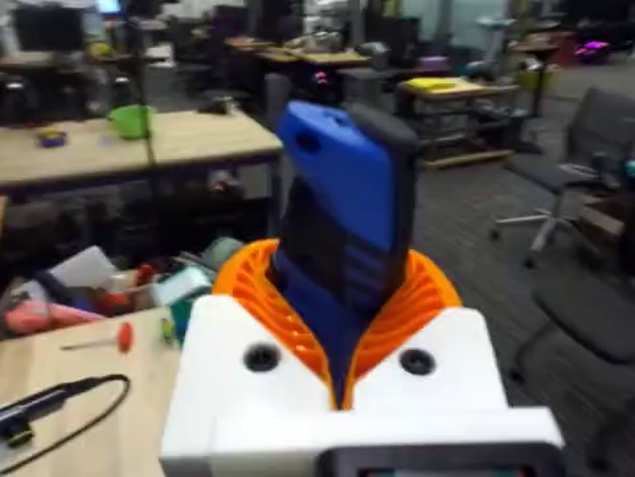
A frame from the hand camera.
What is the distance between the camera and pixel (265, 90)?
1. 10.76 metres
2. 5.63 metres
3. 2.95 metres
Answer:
2
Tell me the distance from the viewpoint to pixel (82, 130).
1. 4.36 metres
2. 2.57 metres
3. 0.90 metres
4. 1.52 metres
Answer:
2
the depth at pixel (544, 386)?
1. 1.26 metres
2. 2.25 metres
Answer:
2
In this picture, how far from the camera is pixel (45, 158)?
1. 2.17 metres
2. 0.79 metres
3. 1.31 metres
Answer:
1
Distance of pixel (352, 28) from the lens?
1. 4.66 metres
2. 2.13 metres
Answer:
1
